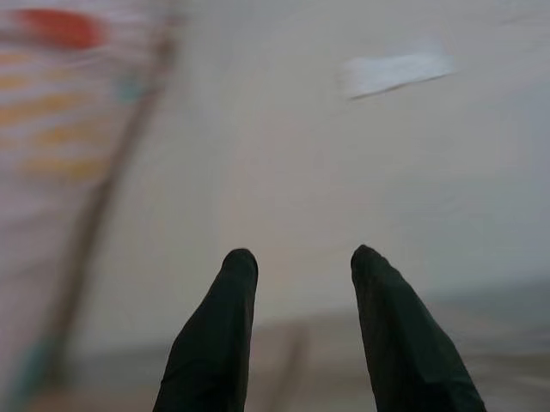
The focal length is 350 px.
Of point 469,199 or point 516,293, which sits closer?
point 516,293

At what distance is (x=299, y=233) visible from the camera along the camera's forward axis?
0.273 metres

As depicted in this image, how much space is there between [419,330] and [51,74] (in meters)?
0.287

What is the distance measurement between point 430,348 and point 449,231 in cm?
20.1

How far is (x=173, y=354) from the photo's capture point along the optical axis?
0.066 metres

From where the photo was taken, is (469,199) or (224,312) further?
(469,199)

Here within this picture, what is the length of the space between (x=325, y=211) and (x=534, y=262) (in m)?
0.141

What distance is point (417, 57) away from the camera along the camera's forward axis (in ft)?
1.400

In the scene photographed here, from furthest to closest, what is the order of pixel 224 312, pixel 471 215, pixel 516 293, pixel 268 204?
pixel 268 204
pixel 471 215
pixel 516 293
pixel 224 312

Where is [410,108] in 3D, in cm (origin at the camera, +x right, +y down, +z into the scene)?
(13.5, -9.8, 35.7)

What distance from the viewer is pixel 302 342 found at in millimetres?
216

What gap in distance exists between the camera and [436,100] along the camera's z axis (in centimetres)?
35.7

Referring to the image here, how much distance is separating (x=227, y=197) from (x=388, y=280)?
250mm

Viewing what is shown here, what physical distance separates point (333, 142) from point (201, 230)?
153 mm

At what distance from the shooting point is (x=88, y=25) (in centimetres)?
30.0

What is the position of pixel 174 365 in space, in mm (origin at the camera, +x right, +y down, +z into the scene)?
(-19, 29, 64)

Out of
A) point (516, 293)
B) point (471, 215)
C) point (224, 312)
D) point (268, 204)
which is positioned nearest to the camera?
point (224, 312)

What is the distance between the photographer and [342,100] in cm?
39.4

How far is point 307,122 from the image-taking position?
0.379 meters

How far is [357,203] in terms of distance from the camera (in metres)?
0.281

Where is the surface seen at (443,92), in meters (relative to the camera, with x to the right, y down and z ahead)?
(0.173, -0.118, 0.365)

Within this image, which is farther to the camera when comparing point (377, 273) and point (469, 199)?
point (469, 199)

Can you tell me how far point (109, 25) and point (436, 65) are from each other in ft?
1.132
